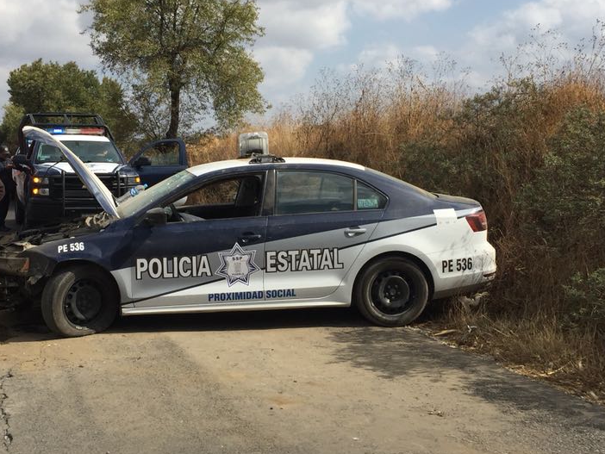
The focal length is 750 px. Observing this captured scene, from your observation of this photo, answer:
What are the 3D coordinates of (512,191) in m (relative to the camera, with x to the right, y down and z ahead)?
(2.44, -0.41, 8.73)

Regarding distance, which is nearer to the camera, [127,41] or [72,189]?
[72,189]

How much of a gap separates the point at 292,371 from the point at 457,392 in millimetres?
1229

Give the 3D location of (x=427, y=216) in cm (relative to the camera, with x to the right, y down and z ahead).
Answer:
(117, -10, 706)

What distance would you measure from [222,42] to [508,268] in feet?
54.2

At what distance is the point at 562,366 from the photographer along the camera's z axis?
19.1 ft

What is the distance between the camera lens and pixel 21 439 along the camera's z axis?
439cm

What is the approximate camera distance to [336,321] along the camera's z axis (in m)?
7.28

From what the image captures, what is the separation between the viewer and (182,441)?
437 centimetres

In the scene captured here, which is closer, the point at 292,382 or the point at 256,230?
the point at 292,382

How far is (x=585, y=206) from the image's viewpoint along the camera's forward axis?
6767 mm

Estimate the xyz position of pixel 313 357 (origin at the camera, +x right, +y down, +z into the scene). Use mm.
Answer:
(85, 1058, 6075)

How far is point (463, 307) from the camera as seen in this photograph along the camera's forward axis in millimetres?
7248

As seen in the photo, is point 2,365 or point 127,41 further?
point 127,41

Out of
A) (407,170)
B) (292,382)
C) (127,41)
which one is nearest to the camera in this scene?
(292,382)

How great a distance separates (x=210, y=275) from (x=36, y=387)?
6.28 feet

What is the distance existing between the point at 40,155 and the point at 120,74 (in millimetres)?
9093

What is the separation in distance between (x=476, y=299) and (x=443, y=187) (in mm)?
2553

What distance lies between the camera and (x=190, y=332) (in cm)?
684

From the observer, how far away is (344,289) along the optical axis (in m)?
6.97

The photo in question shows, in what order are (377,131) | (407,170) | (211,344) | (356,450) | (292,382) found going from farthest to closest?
(377,131) → (407,170) → (211,344) → (292,382) → (356,450)

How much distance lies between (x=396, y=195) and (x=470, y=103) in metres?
3.41

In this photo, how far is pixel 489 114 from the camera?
31.8ft
